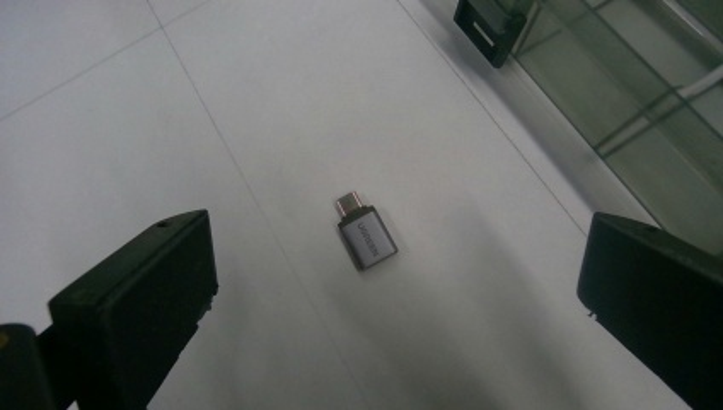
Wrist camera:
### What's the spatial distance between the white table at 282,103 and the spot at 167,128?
49 millimetres.

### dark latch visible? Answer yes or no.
Yes.

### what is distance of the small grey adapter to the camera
127 millimetres.

